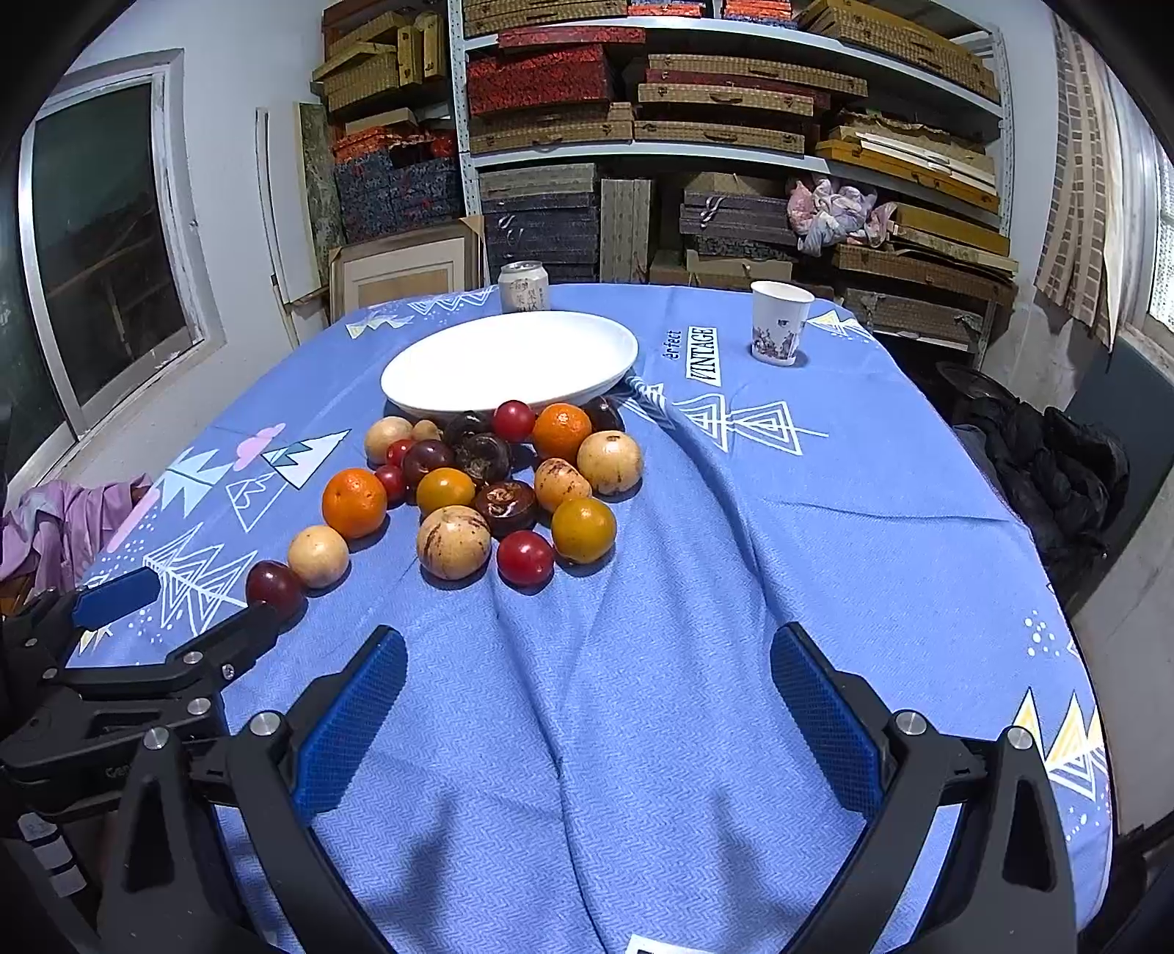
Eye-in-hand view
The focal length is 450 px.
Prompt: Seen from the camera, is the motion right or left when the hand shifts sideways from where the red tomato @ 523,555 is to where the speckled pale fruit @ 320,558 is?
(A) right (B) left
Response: (B) left

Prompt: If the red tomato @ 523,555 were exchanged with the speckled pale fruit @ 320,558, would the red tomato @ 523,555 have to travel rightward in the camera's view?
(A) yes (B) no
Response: (B) no

